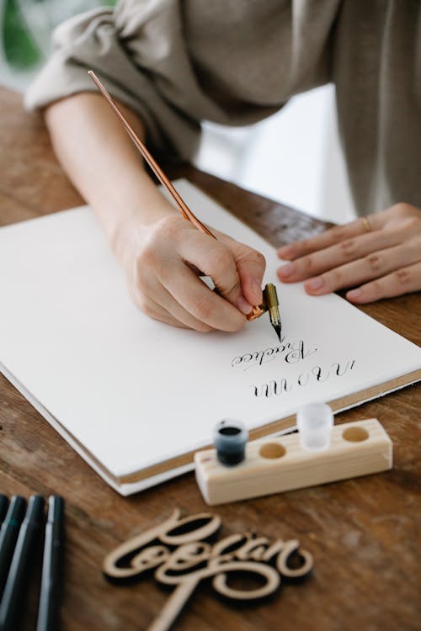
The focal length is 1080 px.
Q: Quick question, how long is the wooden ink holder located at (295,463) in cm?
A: Roughly 12.0 cm at its longest.
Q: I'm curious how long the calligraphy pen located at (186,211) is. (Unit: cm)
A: It measures roughly 23.9 cm.
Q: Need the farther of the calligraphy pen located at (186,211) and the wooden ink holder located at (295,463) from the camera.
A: The calligraphy pen, I'd say.
